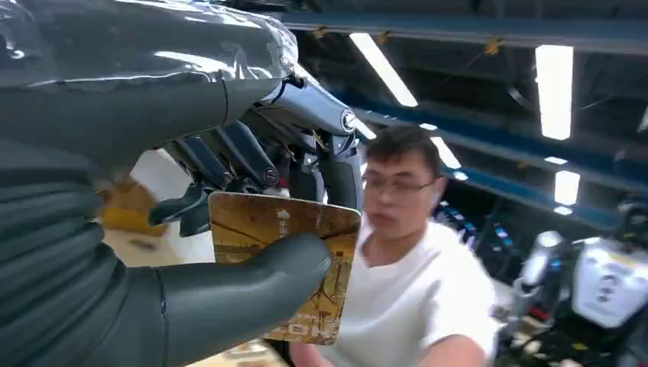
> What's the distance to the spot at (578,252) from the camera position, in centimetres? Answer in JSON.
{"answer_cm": 152.8}
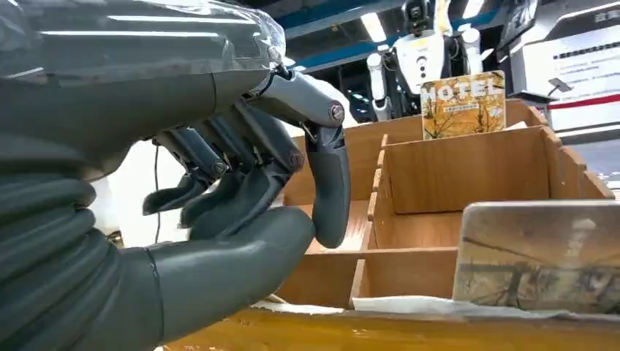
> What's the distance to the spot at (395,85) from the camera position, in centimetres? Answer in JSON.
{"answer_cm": 194.9}
